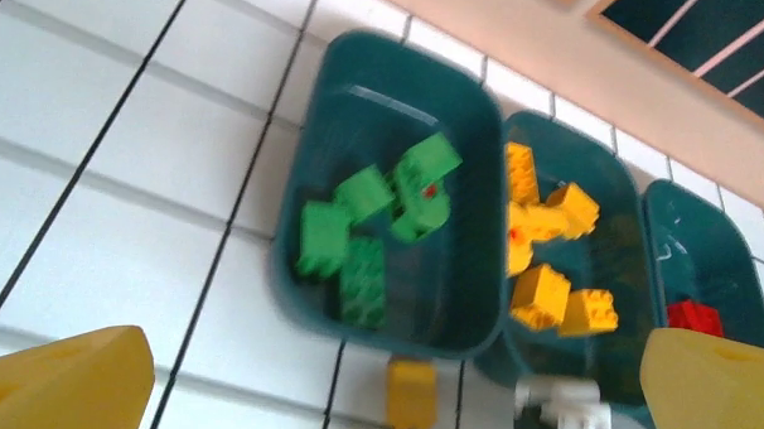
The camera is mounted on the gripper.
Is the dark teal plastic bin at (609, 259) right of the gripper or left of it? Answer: Right
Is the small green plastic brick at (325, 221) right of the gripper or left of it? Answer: Left
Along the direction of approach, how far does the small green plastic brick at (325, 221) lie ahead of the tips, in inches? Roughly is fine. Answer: 9 inches
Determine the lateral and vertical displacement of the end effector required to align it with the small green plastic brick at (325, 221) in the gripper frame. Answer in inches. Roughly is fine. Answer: 2 inches left, 4 inches down
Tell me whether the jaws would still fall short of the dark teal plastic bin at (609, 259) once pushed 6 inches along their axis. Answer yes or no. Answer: Yes
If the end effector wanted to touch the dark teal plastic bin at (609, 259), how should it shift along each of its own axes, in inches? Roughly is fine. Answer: 8 inches right, 8 inches down, 12 inches forward
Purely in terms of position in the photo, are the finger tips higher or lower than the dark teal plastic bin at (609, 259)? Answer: Lower
